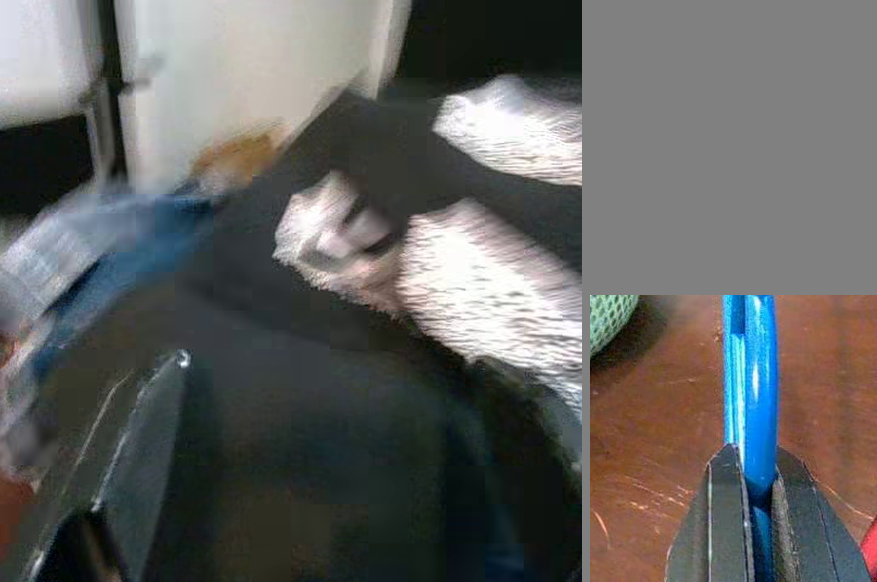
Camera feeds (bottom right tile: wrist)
[INFO] the surface at <739, 447> observed depth: 9.5 cm
[INFO] camera range to the surface at <759, 318>: 8.8 cm
[INFO] the surface at <759, 318>–the surface at <712, 495> distance: 3.6 cm
[INFO] the surface at <679, 464> distance from viewpoint: 24.3 cm
[INFO] distance camera to the surface at <712, 495>: 8.3 cm
[INFO] sensor-to-surface at <798, 496> distance: 8.4 cm
